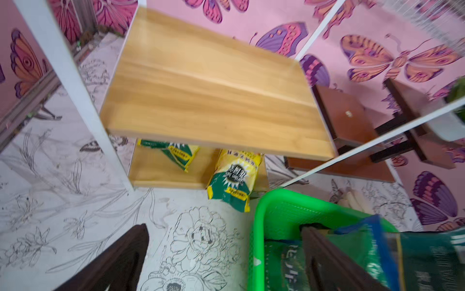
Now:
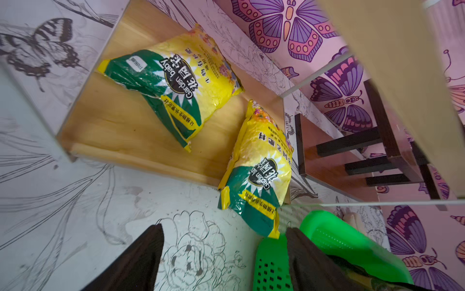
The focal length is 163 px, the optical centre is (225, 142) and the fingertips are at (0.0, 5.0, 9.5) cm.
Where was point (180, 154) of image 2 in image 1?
[185, 174]
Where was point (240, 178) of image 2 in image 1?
[218, 179]
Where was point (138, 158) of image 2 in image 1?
[163, 181]
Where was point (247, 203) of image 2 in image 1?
[231, 194]
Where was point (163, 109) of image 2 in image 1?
[170, 153]
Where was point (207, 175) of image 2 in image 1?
[203, 182]
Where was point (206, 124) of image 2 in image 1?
[197, 153]
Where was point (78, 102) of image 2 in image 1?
[132, 161]
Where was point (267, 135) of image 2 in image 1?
[233, 150]
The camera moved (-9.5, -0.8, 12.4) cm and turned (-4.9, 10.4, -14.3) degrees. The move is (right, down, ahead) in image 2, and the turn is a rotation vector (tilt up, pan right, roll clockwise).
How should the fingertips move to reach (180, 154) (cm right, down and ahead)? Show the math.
In image 1: (185, 174)
Lens distortion: small
Corrected for the turn = (185, 174) rotated by (4.9, -10.4, 14.3) degrees = (147, 146)
Parallax in x = 147 - 180 = -33 px
Pixels from centre = 147 - 225 = -78 px
Depth = (focal length * move right - pixels from centre * move ahead) / parallax = (163 * (-9.5) - (-78) * 12.4) / (-33) = (-1548.5 - (-967.2)) / (-33) = -581.3 / (-33) = 17.6 cm
Right of the camera = (x - centre x) * depth / focal length = (180 - 225) * 17.6 / 163 = -4.9 cm
Down from the camera = (y - centre y) * depth / focal length = (154 - 142) * 17.6 / 163 = 1.3 cm
From the fingertips = (right, down, depth) - fingertips = (-4.9, 1.3, 17.6) - (0.0, 5.0, 9.5) = (-4.9, -3.7, 8.1) cm
Between the fingers? no
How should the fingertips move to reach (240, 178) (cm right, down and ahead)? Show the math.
In image 1: (218, 179)
Lens distortion: small
Corrected for the turn = (218, 179) rotated by (4.9, -10.4, 14.3) degrees = (181, 159)
Parallax in x = 181 - 240 = -59 px
Pixels from centre = 181 - 225 = -44 px
Depth = (focal length * move right - pixels from centre * move ahead) / parallax = (163 * (-9.5) - (-44) * 12.4) / (-59) = (-1548.5 - (-545.6)) / (-59) = -1002.9 / (-59) = 17.0 cm
Right of the camera ~ 1.6 cm
Down from the camera ~ 3.4 cm
From the fingertips = (right, down, depth) - fingertips = (1.6, 3.4, 17.0) - (0.0, 5.0, 9.5) = (1.6, -1.6, 7.5) cm
Between the fingers? no
